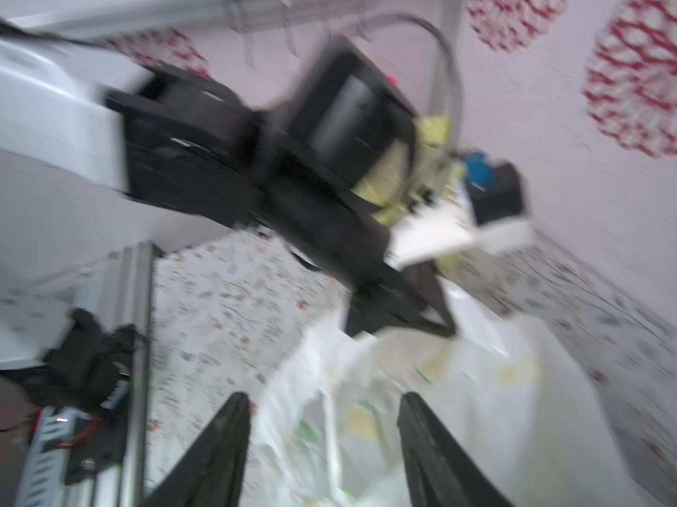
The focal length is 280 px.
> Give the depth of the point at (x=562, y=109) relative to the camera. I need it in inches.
19.0 inches
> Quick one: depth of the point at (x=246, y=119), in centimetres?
16.0 centimetres
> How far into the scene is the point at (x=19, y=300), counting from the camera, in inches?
9.9 inches
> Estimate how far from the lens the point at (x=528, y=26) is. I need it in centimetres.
48.5 centimetres
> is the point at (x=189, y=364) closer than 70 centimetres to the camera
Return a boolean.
true
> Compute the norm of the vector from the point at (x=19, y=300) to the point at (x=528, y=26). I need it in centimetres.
76.8 centimetres
